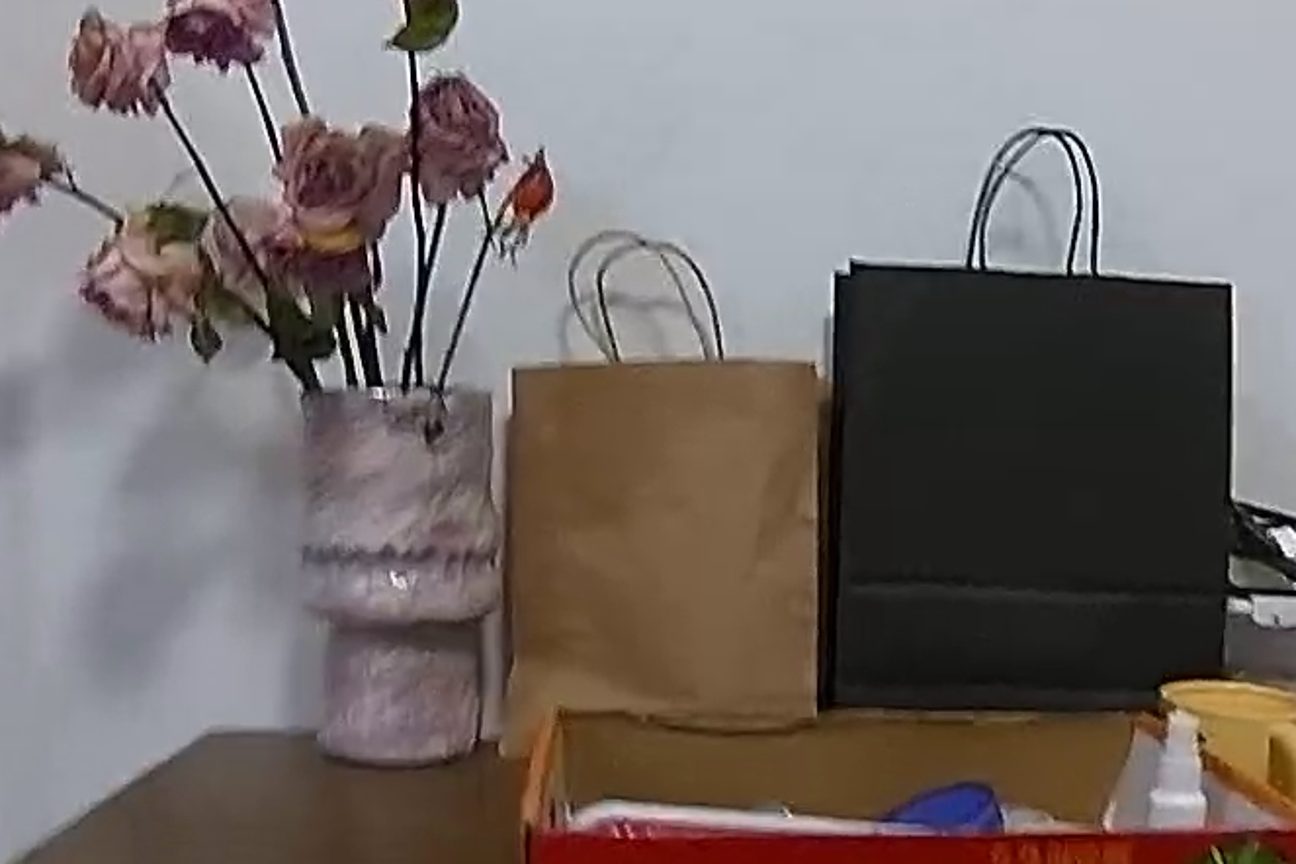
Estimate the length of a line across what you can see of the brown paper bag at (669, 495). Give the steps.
Actual size ≈ 20.7 cm
Edge pixels: (506, 493), (817, 498)
Size in the image = √((817 - 506)² + (498 - 493)²) = 311 px
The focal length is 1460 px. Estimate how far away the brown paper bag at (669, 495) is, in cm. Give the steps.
Depth = focal length × actual size / size in the image = 1460 × 20.7 / 311 = 97.2 cm
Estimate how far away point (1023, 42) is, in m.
0.933
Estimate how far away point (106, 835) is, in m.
0.755
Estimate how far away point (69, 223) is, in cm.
101.5
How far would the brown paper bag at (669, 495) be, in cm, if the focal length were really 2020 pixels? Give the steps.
Depth = focal length × actual size / size in the image = 2020 × 20.7 / 311 = 134.5 cm
